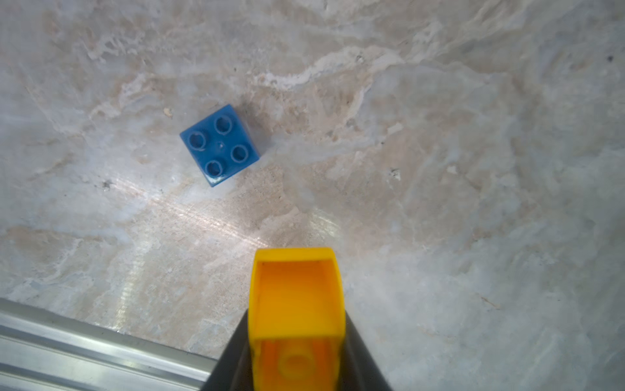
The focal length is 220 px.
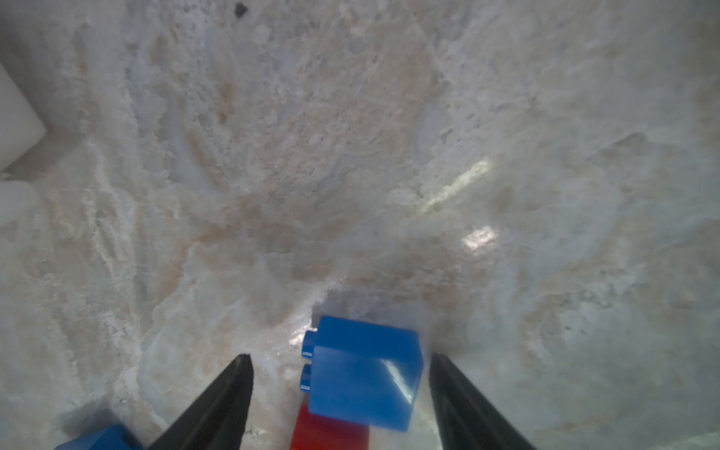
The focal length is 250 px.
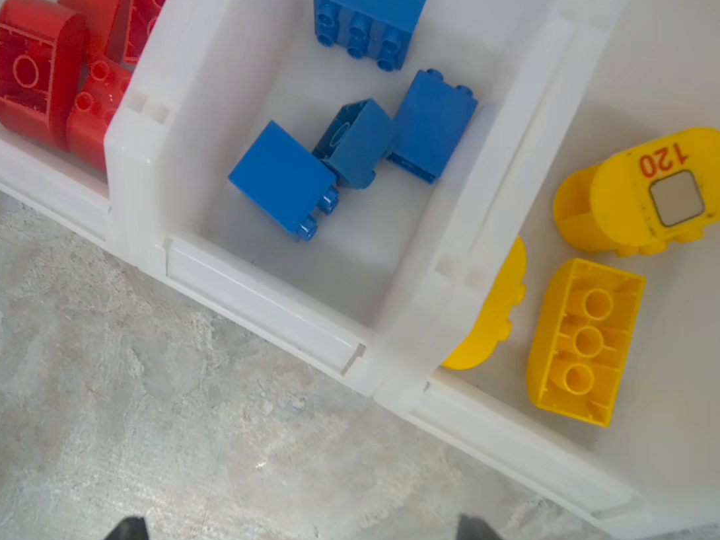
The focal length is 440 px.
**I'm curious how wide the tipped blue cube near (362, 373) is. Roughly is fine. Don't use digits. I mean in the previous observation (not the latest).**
thirty-eight millimetres

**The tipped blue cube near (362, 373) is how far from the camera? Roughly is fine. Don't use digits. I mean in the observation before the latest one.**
eighty-eight millimetres

